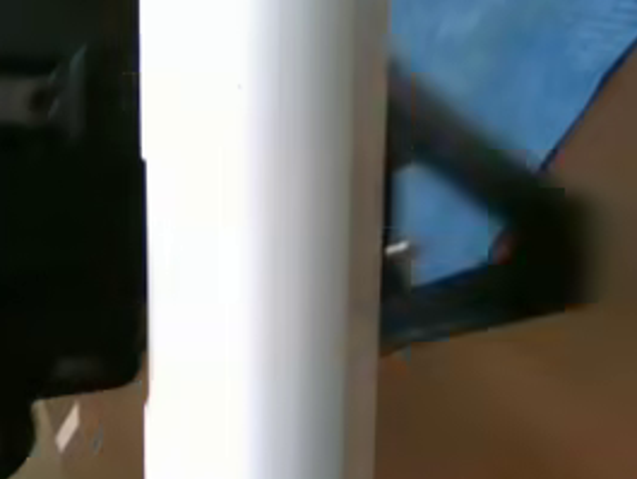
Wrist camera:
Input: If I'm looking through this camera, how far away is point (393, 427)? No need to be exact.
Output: 18 inches
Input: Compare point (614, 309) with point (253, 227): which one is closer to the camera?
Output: point (253, 227)
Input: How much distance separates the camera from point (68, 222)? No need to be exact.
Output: 6 inches
